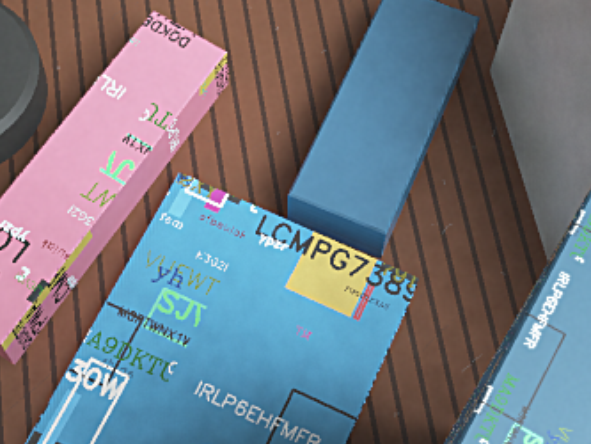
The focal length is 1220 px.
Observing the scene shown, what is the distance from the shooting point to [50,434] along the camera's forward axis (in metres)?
0.576

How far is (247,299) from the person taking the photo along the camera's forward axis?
1.981 feet

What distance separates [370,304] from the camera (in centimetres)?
60.4

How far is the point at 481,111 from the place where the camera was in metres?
0.660

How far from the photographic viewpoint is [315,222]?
0.619 m

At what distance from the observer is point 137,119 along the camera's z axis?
61.5 centimetres

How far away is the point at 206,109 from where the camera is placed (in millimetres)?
653
